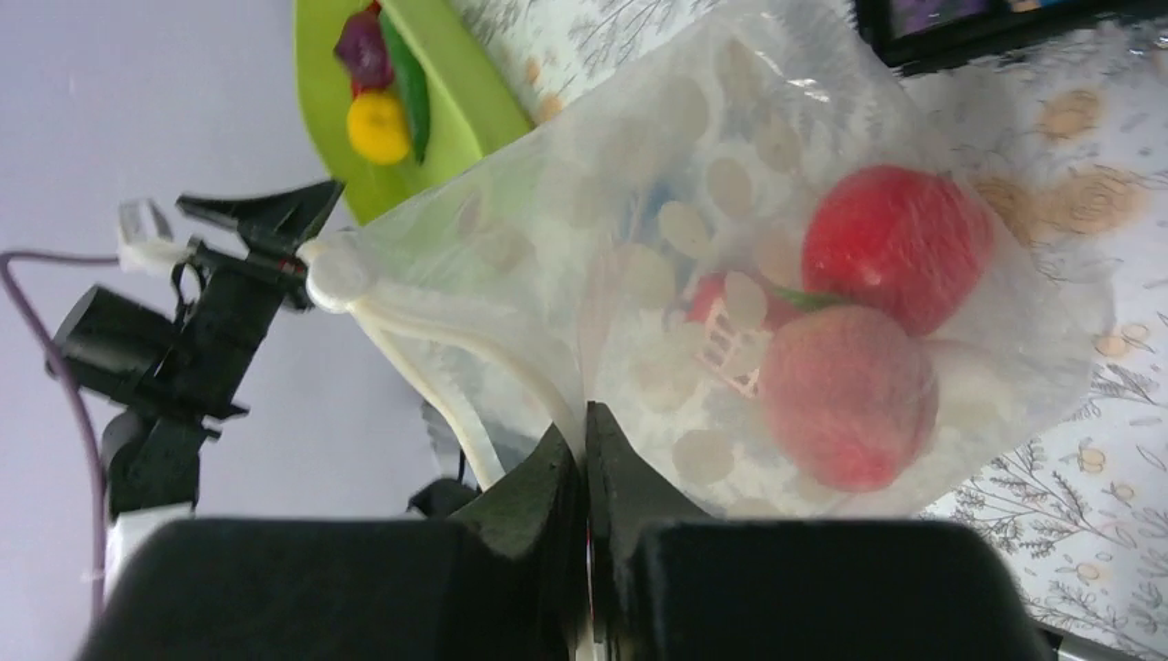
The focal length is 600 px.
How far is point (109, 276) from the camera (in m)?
0.707
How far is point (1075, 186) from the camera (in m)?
0.261
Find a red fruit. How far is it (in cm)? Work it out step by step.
Position in the image: (898, 244)
Endpoints: (817, 210), (979, 278)
Span in the image = √((979 - 817)² + (278 - 210)²) = 176 px
Real span ≈ 7.8 cm
Depth = focal length · real span / span in the image = 600 · 7.8 / 176 = 26.6 cm
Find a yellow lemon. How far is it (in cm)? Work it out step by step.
Position in the image: (379, 130)
Endpoints: (378, 91), (378, 164)
Span in the image = 164 - 91 = 73 px
Real span ≈ 7.5 cm
Depth = focal length · real span / span in the image = 600 · 7.5 / 73 = 61.6 cm
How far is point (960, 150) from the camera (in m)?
0.289
